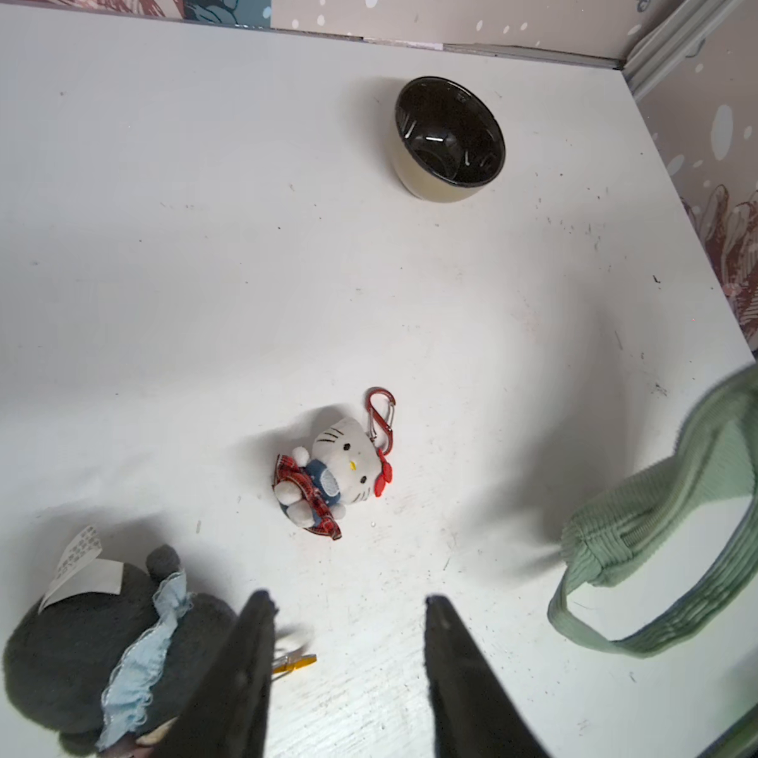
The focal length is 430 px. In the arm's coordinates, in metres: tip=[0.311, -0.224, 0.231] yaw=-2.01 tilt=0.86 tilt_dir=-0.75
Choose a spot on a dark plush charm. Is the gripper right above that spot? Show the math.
Dark plush charm: pixel (97, 649)
Spot straight below the gripper: (246, 558)
Gap right in the picture ≈ -0.072 m
Gap up in the picture ≈ -0.032 m
Picture right, in the arm's axes = (cos(yaw), sin(yaw)) = (cos(-2.01), sin(-2.01)) = (-0.425, -0.905)
Picture up, in the arm's axes = (-sin(yaw), cos(yaw)) = (0.905, -0.425)
Move = gap right · picture right + gap up · picture up = -0.072 · (-0.425, -0.905) + (-0.032) · (0.905, -0.425) = (0.002, 0.079) m
Target = tip + move = (0.311, -0.224) + (0.002, 0.079) = (0.313, -0.145) m
Distance to move = √(0.002² + 0.079²) = 0.079 m
Lined up (within 0.02 m)? 0.079 ≥ 0.02, so no
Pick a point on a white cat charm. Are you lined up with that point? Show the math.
White cat charm: pixel (324, 469)
Spot straight below the gripper: (246, 558)
Gap right in the picture ≈ 0.044 m
Gap up in the picture ≈ 0.053 m
Picture right, in the arm's axes = (cos(yaw), sin(yaw)) = (cos(-2.01), sin(-2.01)) = (-0.425, -0.905)
Picture up, in the arm's axes = (-sin(yaw), cos(yaw)) = (0.905, -0.425)
Move = gap right · picture right + gap up · picture up = 0.044 · (-0.425, -0.905) + 0.053 · (0.905, -0.425) = (0.029, -0.062) m
Target = tip + move = (0.311, -0.224) + (0.029, -0.062) = (0.340, -0.286) m
Distance to move = √(0.029² + (-0.062)²) = 0.068 m
Lined up (within 0.02 m)? 0.068 ≥ 0.02, so no
